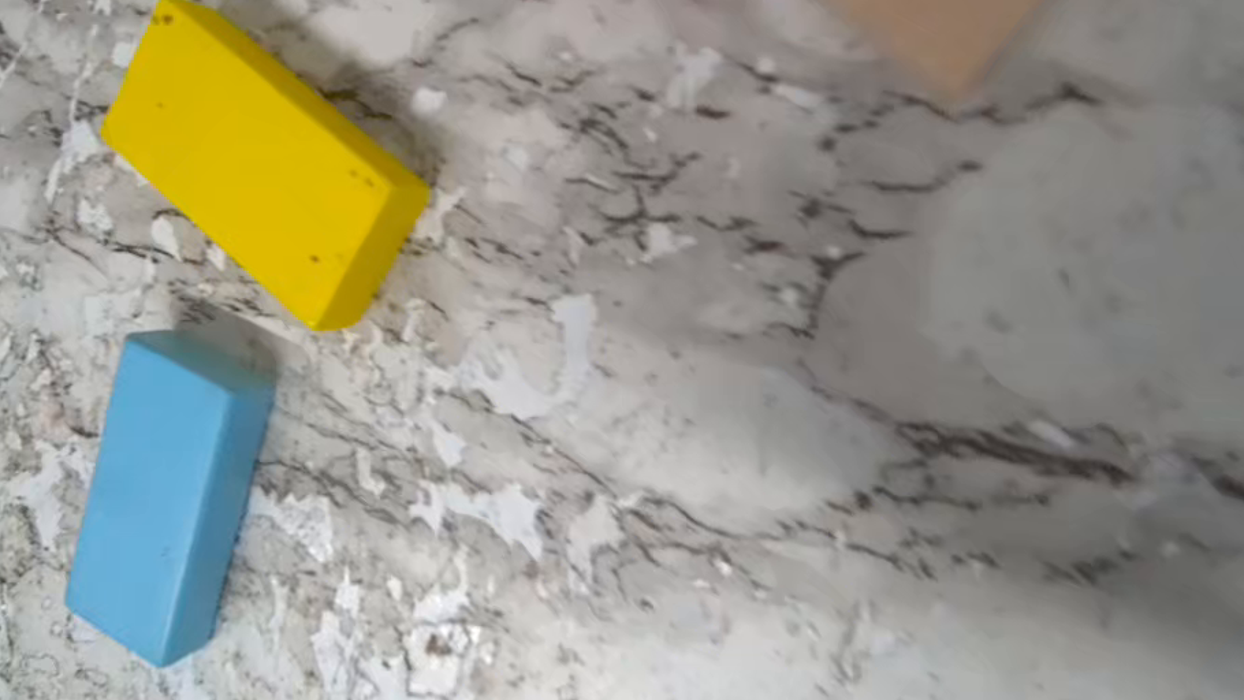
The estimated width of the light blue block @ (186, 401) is 3 centimeters.
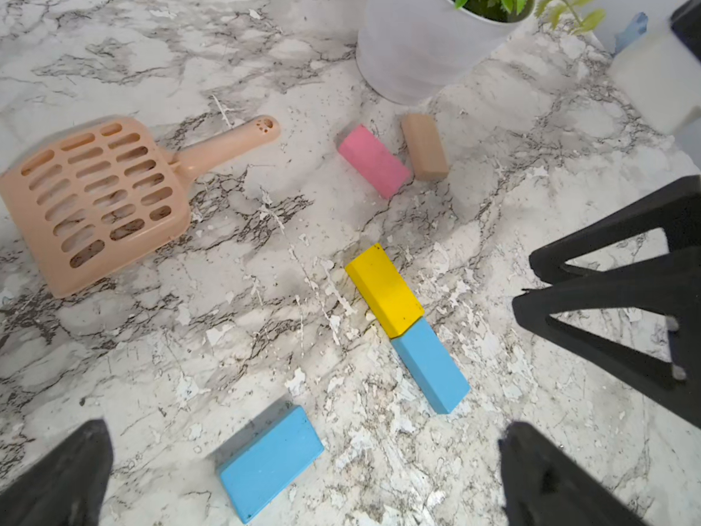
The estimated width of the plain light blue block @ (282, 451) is 3 centimeters.
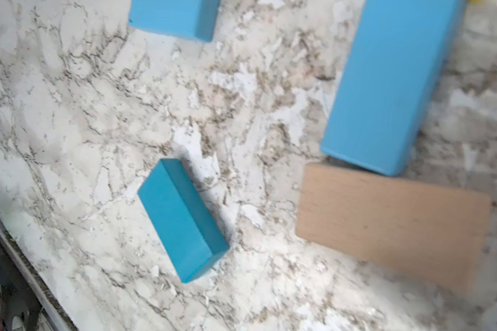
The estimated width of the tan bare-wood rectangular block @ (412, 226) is 3 centimeters.
